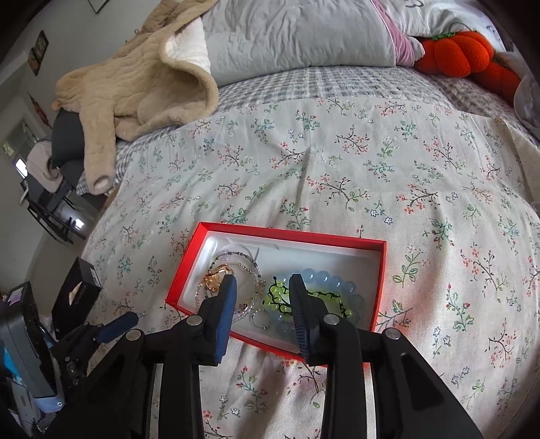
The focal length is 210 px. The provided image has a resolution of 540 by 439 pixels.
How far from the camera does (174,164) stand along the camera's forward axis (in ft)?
1.49

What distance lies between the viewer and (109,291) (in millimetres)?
280

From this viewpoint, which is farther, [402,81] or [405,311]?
[402,81]

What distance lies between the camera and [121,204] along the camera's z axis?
1.495 feet

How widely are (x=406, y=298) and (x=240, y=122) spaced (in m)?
0.39

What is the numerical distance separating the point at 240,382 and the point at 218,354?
13.9cm

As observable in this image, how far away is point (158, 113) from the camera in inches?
24.19

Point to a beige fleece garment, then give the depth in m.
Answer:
(135, 84), 0.617 m

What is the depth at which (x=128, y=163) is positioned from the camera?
575mm

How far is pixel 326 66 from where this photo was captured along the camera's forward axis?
47.3cm

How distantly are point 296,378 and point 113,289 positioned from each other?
31.7 centimetres

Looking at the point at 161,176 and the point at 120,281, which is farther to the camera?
the point at 161,176

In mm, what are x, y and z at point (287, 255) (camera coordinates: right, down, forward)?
(20, 23, 176)

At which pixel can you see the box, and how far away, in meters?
(378, 287), 0.119 meters

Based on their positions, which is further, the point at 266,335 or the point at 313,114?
the point at 313,114

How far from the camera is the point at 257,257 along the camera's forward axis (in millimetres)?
191

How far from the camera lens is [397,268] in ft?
0.55

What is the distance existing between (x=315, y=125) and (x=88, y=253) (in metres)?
0.59

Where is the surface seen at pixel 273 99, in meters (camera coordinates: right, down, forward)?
(0.018, -0.259, 0.361)

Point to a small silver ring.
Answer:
(262,323)
